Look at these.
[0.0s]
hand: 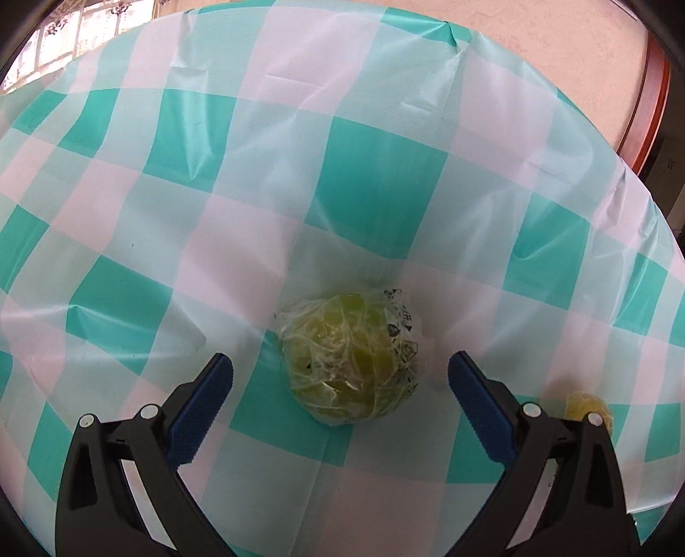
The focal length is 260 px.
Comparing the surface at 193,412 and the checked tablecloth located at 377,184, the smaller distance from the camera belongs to the surface at 193,412.
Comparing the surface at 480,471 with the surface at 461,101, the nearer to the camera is the surface at 461,101.
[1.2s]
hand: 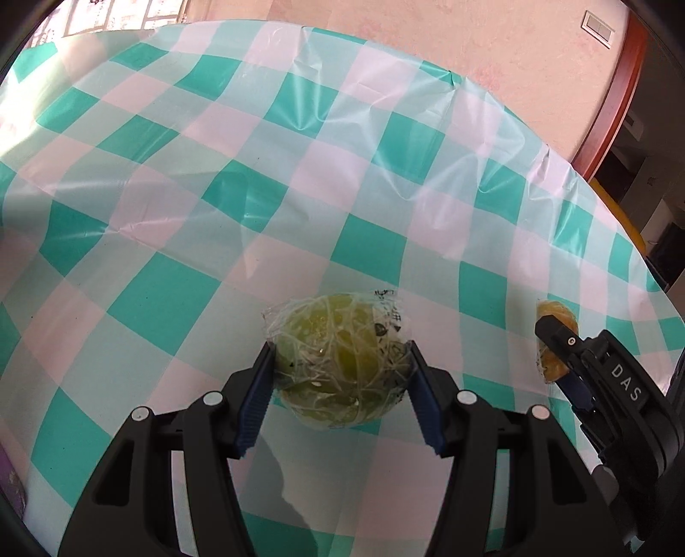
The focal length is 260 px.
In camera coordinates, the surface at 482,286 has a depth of 8.6 inches.
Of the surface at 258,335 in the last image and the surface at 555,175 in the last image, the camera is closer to the surface at 258,335 in the last image.
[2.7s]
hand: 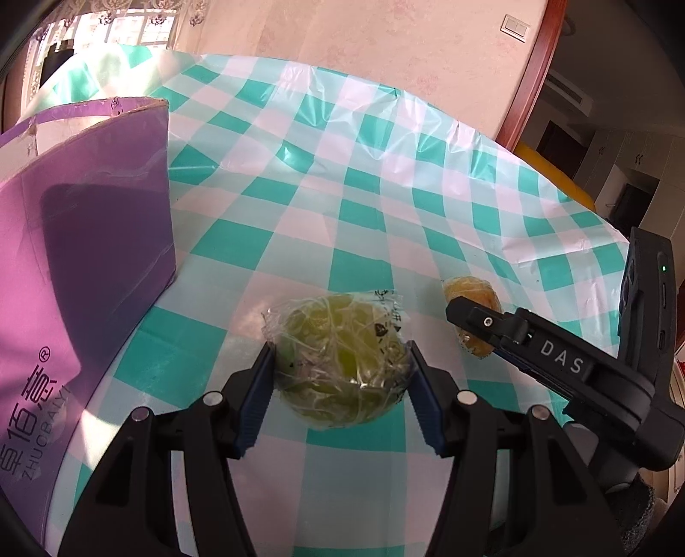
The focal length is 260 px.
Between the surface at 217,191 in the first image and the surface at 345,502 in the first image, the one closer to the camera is the surface at 345,502 in the first image.
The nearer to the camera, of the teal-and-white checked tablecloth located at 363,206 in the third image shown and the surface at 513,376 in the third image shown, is the surface at 513,376 in the third image shown.
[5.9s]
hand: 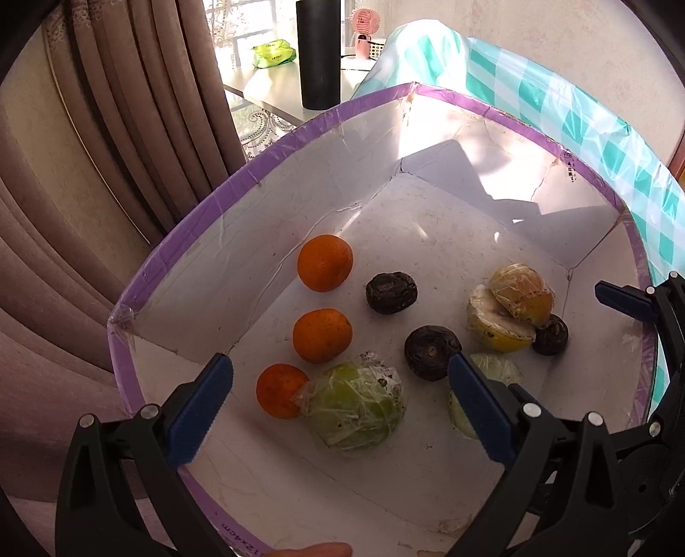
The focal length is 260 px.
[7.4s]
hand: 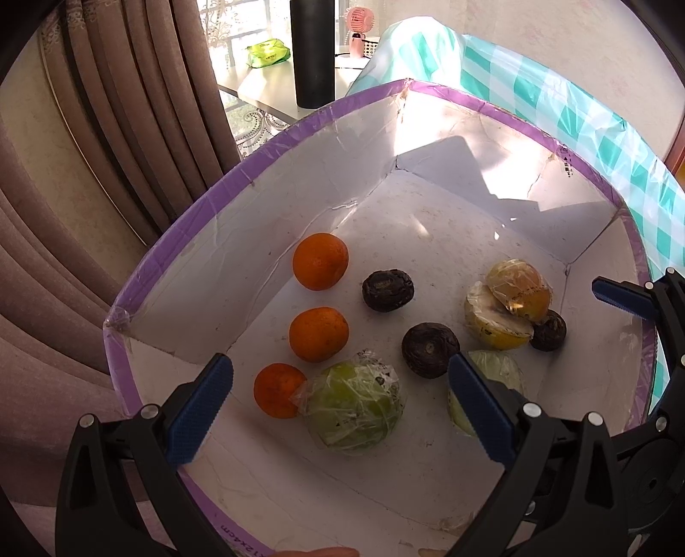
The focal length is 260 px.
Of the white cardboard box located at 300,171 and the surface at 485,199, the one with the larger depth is the surface at 485,199.
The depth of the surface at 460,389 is 3.7 inches.
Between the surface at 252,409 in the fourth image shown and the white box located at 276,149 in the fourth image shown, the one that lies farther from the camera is the surface at 252,409 in the fourth image shown.
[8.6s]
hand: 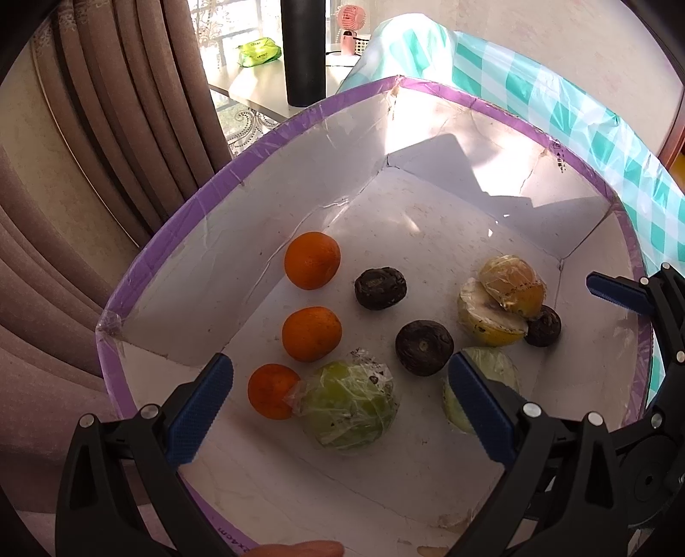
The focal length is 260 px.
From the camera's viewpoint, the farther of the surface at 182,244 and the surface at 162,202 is the surface at 162,202.
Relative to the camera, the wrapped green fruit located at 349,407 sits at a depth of 5.1 inches.
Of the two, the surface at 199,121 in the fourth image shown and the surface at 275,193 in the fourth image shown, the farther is the surface at 199,121 in the fourth image shown.
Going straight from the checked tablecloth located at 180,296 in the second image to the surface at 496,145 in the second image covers 11.5 inches.
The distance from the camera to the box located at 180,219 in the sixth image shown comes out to 4.3 inches.
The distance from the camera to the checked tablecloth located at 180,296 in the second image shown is 5.3 inches.
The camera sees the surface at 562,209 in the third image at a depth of 14.8 inches.
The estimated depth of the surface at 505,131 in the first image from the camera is 3.2 inches.
